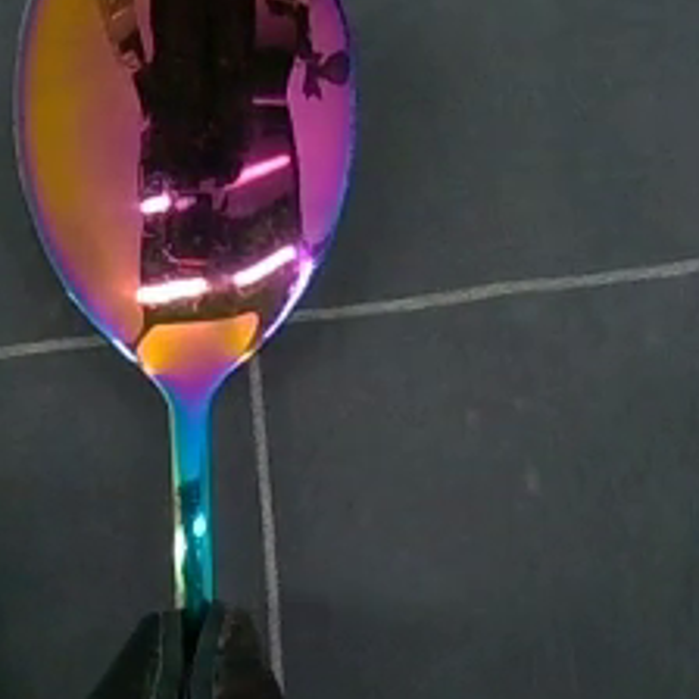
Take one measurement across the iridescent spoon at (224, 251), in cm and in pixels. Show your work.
True size ~ 3.3 cm
Edges: (48, 251), (326, 251)
Size in the image = 326 - 48 = 278 px
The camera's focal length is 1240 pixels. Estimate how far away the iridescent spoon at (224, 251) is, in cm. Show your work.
Depth = focal length * true size / size in the image = 1240 * 3.3 / 278 = 14.7 cm
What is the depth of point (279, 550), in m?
0.167
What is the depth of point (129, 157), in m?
0.144
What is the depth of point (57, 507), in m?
0.169
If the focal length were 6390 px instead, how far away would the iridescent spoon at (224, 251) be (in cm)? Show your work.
Depth = focal length * true size / size in the image = 6390 * 3.3 / 278 = 75.9 cm
